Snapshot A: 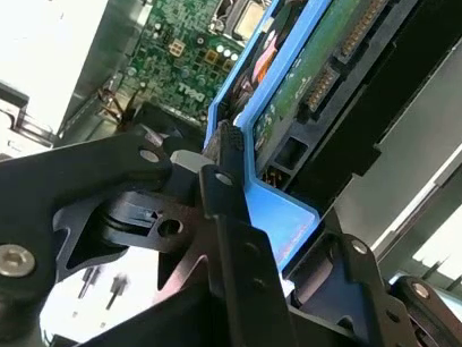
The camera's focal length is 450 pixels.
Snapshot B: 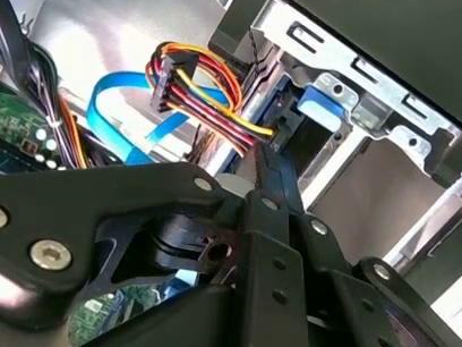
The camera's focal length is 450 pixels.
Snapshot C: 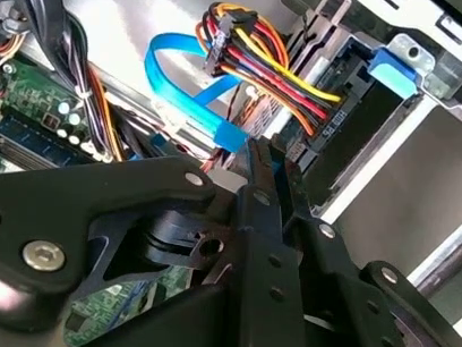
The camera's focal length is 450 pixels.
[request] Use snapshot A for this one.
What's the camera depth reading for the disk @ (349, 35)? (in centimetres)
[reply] 12.7 cm
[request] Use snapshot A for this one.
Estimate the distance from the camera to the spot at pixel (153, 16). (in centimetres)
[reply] 40.1 cm
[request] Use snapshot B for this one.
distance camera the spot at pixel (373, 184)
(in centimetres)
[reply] 27.0 cm
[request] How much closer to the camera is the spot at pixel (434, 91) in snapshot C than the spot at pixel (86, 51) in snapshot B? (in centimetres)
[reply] 16.1 cm
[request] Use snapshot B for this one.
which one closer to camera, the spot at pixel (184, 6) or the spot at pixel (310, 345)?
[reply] the spot at pixel (310, 345)
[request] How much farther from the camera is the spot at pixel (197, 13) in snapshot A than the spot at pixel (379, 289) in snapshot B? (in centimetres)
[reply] 28.6 cm
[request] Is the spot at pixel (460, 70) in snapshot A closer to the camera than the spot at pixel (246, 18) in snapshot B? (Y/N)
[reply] N
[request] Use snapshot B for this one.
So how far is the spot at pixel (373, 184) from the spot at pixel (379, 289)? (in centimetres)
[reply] 16.6 cm
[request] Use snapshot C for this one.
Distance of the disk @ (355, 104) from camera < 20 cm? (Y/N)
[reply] Y
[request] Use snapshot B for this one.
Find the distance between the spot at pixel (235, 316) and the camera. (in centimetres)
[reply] 8.1 cm
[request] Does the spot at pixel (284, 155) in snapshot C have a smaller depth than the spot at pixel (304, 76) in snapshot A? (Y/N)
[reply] N
